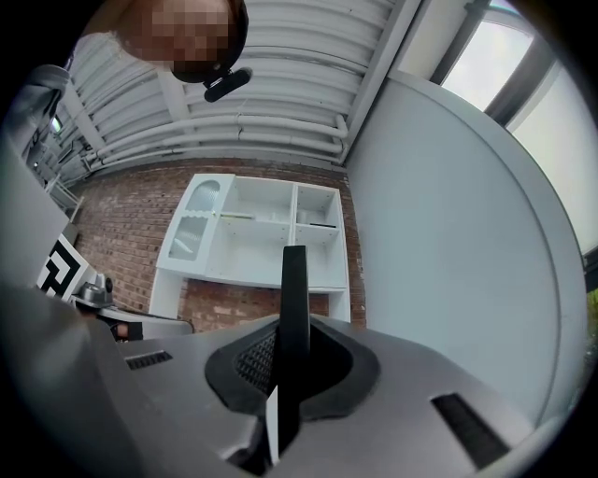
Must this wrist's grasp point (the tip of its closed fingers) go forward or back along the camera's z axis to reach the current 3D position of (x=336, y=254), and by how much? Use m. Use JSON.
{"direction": "forward", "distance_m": 0.704}

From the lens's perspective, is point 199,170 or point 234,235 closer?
point 234,235

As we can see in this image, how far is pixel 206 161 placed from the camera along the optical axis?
126.7 cm

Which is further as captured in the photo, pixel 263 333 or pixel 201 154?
pixel 201 154

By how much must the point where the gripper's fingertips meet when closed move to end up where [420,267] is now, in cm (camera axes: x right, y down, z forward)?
(61.9, 7.9, 47.2)

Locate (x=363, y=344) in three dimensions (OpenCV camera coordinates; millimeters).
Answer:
(34, 55, 61)

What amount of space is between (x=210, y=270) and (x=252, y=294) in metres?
0.34

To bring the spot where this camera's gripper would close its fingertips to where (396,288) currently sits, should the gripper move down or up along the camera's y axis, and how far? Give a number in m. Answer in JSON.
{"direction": "down", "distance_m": 0.224}

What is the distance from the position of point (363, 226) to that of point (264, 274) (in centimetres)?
89.1

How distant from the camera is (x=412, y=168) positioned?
64.1 centimetres

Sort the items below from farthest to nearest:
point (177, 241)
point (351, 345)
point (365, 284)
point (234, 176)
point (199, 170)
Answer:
point (199, 170) > point (365, 284) > point (234, 176) > point (177, 241) > point (351, 345)

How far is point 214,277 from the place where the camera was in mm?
593

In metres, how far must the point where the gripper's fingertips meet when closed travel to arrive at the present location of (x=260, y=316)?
0.87

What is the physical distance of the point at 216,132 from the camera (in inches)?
41.55

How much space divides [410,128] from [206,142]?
177.3 cm

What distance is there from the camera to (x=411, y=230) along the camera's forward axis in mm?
660

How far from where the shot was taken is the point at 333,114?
1.22 meters

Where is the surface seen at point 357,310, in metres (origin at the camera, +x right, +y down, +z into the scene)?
(0.430, 0.517, 0.951)

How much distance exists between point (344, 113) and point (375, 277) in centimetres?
167.7

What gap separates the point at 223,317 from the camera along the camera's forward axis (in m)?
0.78

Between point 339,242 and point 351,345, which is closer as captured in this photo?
point 351,345

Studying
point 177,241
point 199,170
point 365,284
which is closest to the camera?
point 177,241

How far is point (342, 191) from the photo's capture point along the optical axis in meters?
1.40

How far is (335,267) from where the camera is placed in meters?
0.81

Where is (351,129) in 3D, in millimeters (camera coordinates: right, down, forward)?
(536, -1161, 1182)

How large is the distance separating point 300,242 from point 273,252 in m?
0.20

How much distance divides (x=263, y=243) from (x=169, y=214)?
0.94 metres
